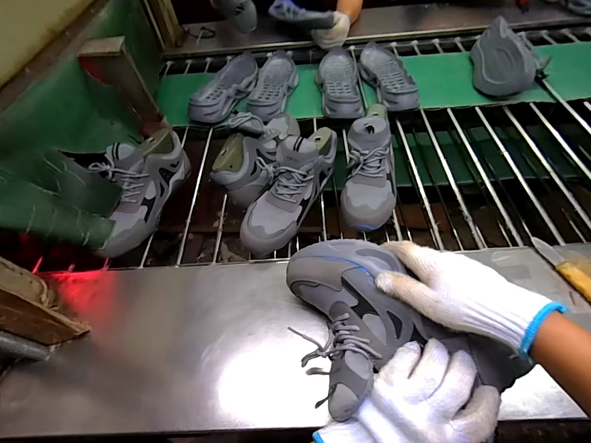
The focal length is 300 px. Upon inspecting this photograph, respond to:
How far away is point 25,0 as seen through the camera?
19.67 inches

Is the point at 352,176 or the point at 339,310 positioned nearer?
the point at 339,310

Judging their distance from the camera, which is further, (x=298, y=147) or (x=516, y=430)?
(x=516, y=430)

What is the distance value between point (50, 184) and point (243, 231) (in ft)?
1.119

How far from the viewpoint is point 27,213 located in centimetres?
45.2

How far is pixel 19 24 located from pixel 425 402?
79.8 centimetres

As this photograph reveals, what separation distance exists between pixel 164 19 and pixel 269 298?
39.81 inches

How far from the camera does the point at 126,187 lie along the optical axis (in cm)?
55.9

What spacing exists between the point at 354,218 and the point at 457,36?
34.43 inches

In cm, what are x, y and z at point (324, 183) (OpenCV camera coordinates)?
(6.0, -7.8, 60.7)

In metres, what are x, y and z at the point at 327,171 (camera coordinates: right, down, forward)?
(0.064, -0.102, 0.596)

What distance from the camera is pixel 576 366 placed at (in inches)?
9.73

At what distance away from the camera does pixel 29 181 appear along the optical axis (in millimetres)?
475

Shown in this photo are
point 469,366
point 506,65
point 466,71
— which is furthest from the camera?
point 466,71

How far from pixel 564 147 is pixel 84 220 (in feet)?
3.322

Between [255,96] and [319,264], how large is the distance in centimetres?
62.4

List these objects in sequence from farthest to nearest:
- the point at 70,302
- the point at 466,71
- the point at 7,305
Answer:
1. the point at 466,71
2. the point at 70,302
3. the point at 7,305

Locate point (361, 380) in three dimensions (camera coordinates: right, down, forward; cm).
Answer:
(6.7, 16.1, 30.0)

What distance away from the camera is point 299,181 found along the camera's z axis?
529 mm

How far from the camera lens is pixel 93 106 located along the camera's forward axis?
607mm

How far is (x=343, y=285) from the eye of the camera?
366mm

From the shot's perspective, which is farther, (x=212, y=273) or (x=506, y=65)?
(x=506, y=65)

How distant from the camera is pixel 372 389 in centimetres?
29.7
